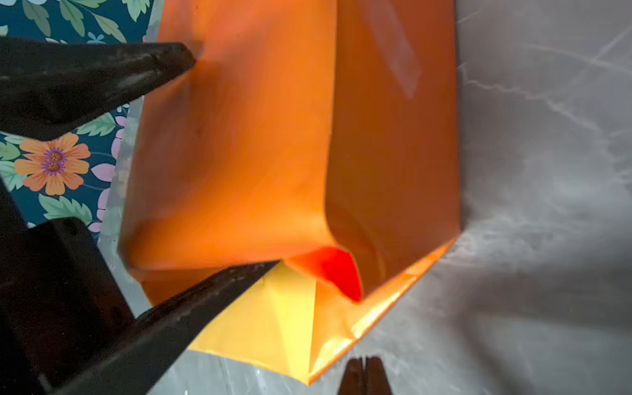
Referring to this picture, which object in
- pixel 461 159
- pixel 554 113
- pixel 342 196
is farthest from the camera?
pixel 461 159

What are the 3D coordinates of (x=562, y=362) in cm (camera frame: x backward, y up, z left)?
(-8.0, -4.4, -6.9)

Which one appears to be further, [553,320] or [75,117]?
[75,117]

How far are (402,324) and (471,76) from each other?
9.5 centimetres

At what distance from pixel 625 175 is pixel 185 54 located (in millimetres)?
154

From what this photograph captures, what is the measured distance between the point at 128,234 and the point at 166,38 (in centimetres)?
8.8

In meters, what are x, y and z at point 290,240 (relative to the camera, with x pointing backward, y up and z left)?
(-0.074, -0.009, 0.005)

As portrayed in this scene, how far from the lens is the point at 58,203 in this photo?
1.996 ft

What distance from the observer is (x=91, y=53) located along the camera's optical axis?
0.399 feet

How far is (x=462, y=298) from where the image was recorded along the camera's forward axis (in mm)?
104

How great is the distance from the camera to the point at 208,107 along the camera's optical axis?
4.49 inches

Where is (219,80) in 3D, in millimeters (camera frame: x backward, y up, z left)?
(-112, 37, 32)

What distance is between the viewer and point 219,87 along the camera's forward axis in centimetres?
11.1

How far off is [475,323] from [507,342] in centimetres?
1.1

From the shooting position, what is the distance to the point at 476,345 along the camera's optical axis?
0.322 feet

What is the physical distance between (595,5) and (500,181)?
0.194 ft

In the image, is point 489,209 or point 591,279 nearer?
point 591,279

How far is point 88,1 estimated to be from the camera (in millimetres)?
622

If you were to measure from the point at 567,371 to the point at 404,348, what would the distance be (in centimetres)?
5.3

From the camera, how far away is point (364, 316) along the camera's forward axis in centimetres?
12.6

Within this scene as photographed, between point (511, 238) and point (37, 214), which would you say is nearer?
point (511, 238)

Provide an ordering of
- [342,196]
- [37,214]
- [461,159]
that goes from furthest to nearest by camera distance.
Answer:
[37,214]
[461,159]
[342,196]

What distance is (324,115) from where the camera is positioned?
0.07 metres
